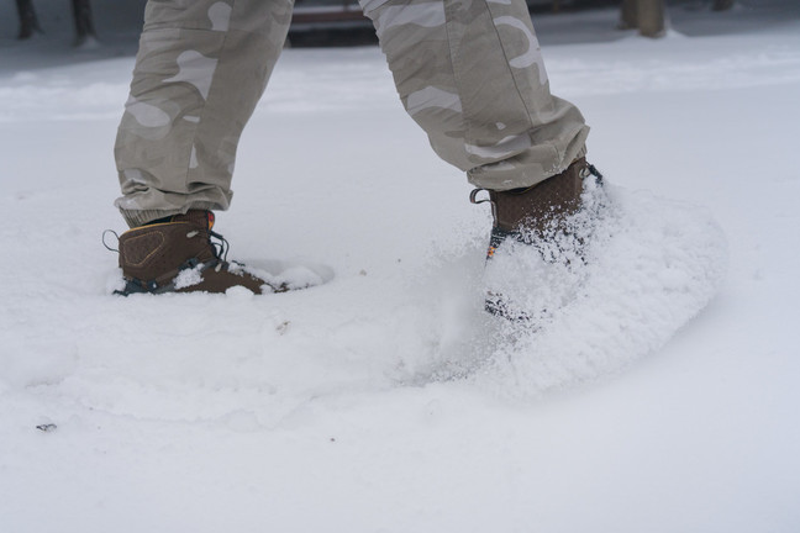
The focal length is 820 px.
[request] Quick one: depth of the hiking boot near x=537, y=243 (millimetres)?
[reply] I'd say 1047 mm.
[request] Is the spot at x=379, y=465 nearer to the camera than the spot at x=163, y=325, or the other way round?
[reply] It's the spot at x=379, y=465.
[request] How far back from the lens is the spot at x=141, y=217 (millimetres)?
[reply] 1262 mm from the camera.
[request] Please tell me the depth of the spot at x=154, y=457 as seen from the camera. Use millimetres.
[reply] It's 885 mm away.
